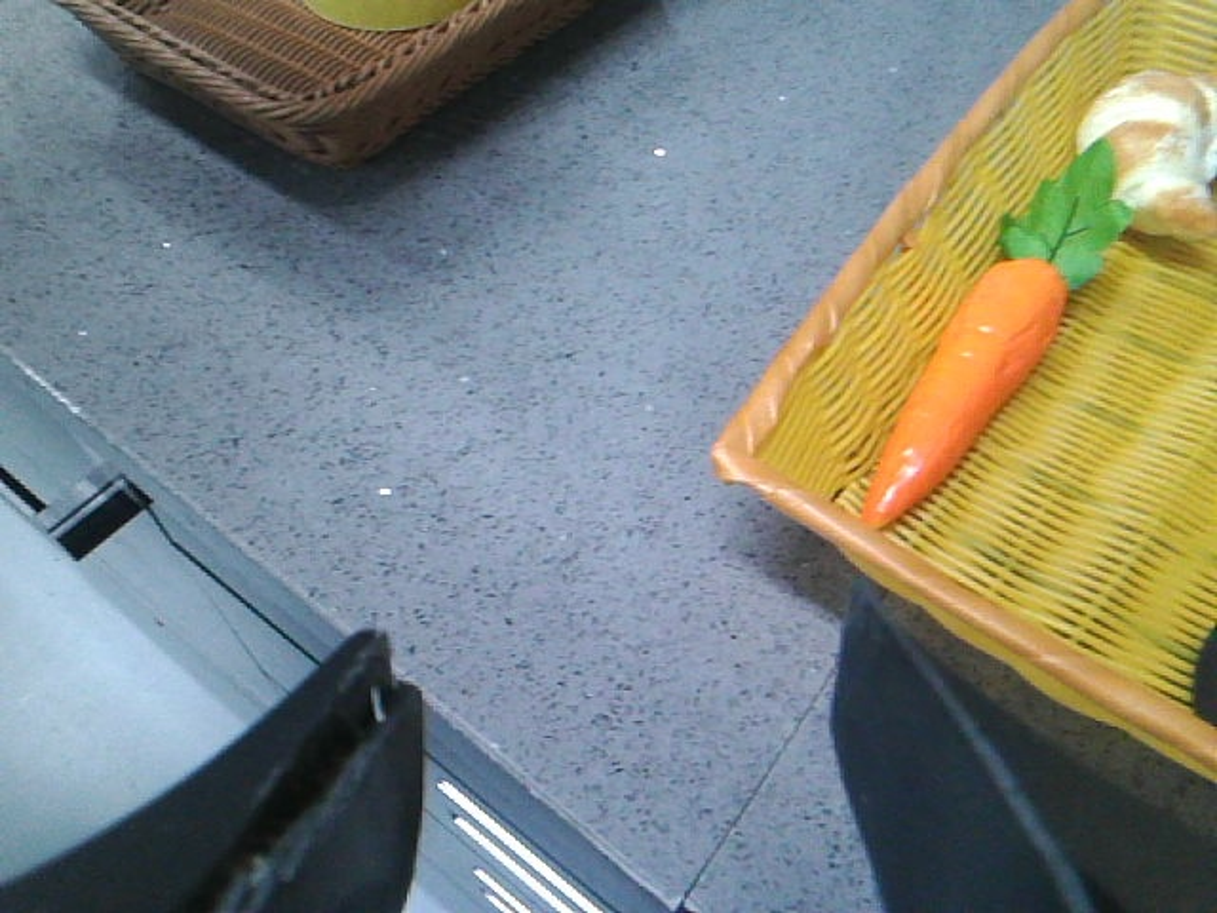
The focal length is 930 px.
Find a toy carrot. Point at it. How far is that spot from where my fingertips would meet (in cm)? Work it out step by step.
Where the fingertips would meet: at (626, 691), depth ~ 11.7 cm
Toy carrot: at (999, 333), depth ~ 36.8 cm
Ahead = object depth - fingertip depth = 36.8 - 11.7 = 25.1 cm
Right of the fingertips ~ 15.2 cm
Down from the fingertips ~ -7.1 cm
Straight-line distance = sqrt(ahead**2 + right**2 + down**2) = sqrt(25.1**2 + 15.2**2 + (-7.1)**2) = 30.2 cm
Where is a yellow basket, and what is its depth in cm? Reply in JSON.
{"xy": [1062, 552], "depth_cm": 35.1}
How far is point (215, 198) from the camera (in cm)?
46.7
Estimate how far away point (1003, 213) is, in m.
0.42
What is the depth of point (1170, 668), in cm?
32.6
